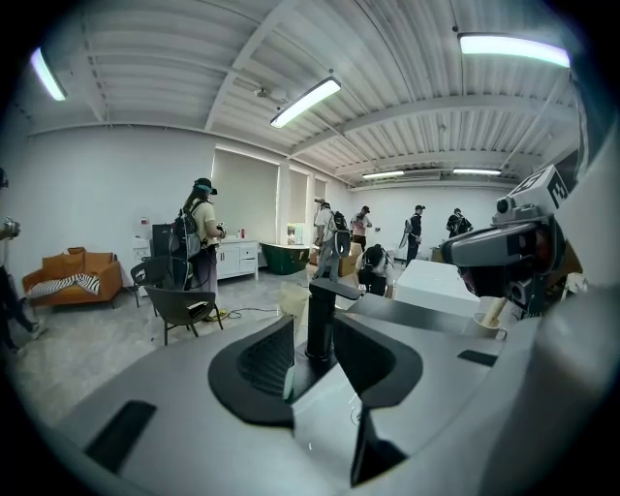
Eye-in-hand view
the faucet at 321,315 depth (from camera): 10.5 in.
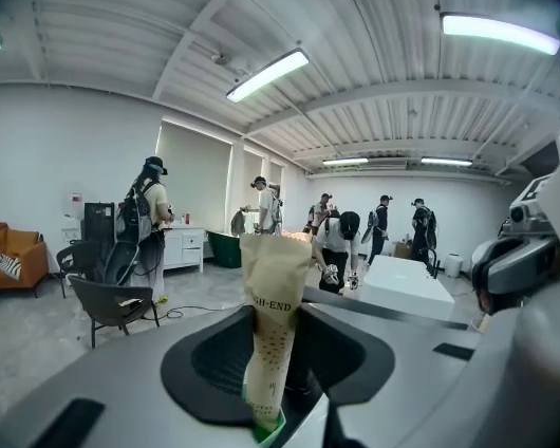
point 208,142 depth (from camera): 111.1 in.
